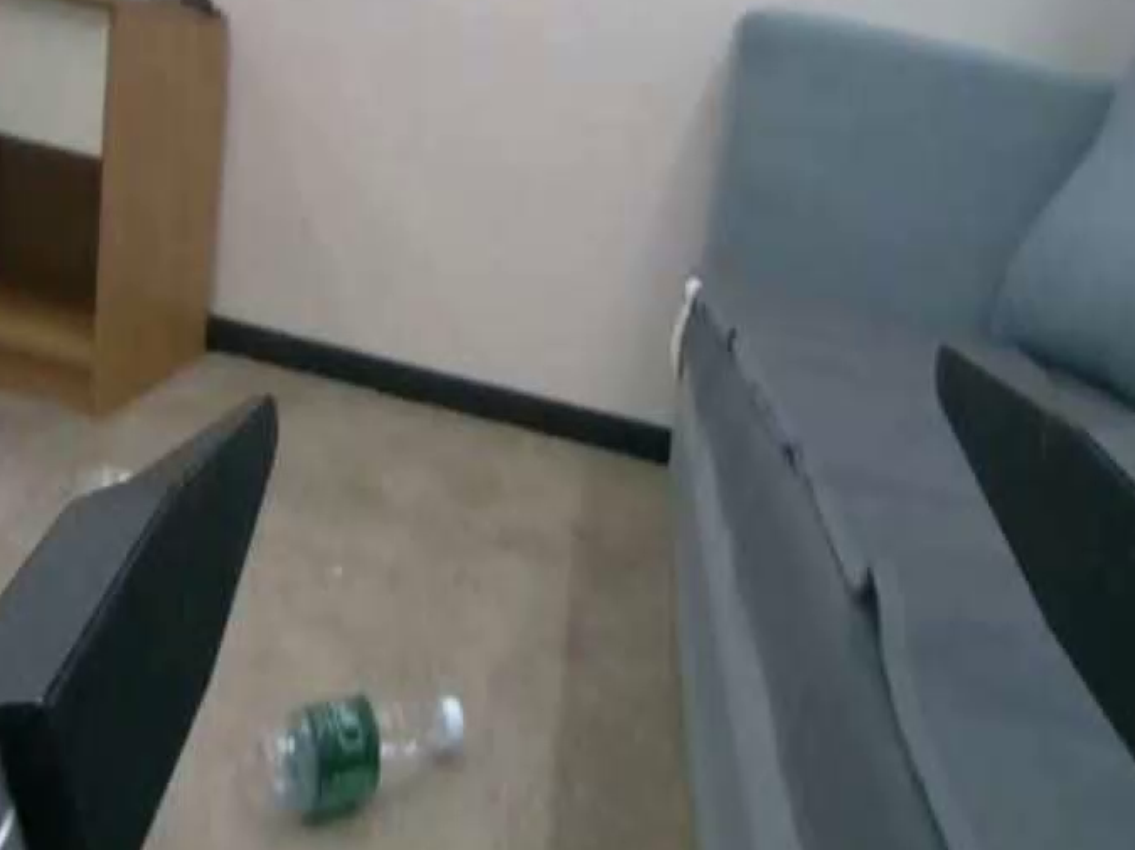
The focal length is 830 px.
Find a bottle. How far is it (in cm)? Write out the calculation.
Position in the image: (339, 751)
Opposite edges: (269, 777), (464, 717)
Size in pixels = sqrt((464 - 269)^2 + (777 - 717)^2) = 204 px
True size ≈ 16.7 cm
Distance from the camera = focal length * true size / size in pixels = 830 * 16.7 / 204 = 67.9 cm
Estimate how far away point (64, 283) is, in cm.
136.5
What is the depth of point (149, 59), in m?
1.160
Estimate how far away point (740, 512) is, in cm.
56.2
